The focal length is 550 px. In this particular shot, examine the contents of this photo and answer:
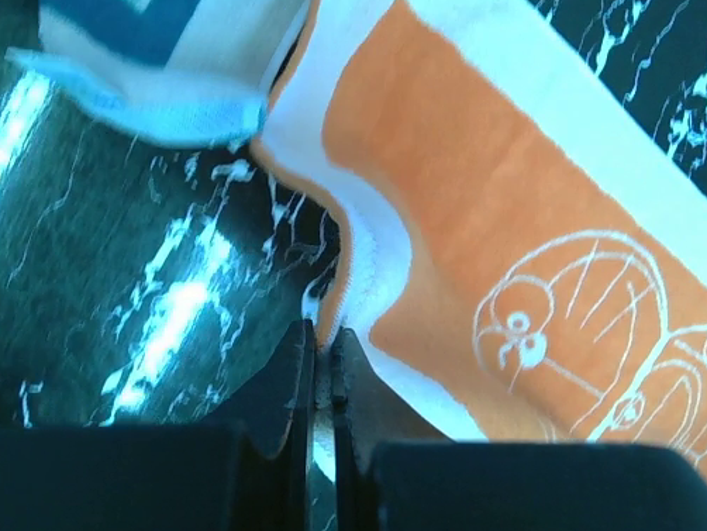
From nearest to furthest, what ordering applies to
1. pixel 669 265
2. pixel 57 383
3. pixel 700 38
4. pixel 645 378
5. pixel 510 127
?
pixel 57 383 → pixel 510 127 → pixel 700 38 → pixel 669 265 → pixel 645 378

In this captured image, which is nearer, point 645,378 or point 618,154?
point 618,154

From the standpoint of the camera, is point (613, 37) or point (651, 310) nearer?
point (613, 37)

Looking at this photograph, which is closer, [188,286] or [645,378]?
[188,286]

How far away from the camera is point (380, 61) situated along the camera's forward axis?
31.1 centimetres

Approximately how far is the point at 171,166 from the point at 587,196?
0.287 meters

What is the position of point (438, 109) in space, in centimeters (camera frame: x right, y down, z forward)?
(5.1, -9.5, 33.4)

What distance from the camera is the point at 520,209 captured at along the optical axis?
37.9 cm

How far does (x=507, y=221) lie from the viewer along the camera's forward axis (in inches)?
14.89

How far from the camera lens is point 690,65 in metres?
0.399

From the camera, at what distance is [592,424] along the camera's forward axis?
0.474 meters

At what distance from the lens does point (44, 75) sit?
9.87 inches

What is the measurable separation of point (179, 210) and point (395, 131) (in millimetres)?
134

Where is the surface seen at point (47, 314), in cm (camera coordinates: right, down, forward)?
(-16.8, 2.7, 29.3)

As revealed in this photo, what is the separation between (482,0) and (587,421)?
1.140 feet

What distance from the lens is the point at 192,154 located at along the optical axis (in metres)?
0.295

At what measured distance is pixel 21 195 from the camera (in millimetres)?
271

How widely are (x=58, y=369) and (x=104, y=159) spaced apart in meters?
0.123

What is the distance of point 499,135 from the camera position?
355 millimetres

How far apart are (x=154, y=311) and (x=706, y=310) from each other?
17.85 inches

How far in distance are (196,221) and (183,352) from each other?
0.082 m

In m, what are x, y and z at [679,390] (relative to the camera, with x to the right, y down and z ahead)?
(0.295, 0.114, 0.505)

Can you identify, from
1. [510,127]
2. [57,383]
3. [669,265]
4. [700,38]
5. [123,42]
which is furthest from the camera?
[669,265]
